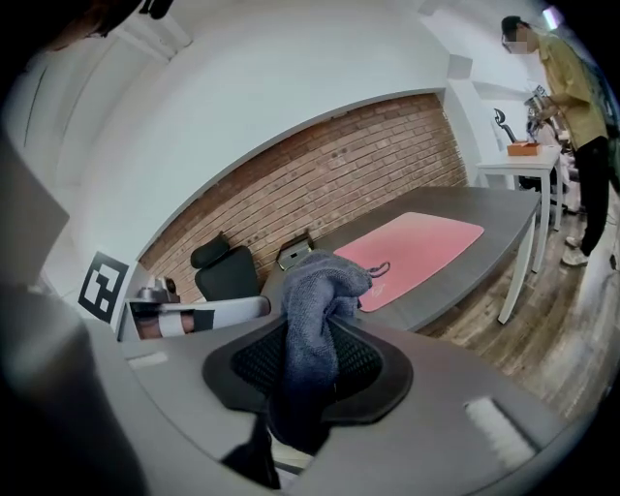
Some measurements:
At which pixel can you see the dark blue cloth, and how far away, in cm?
(316, 290), 10.2 cm

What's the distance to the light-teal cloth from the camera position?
No light-teal cloth visible.

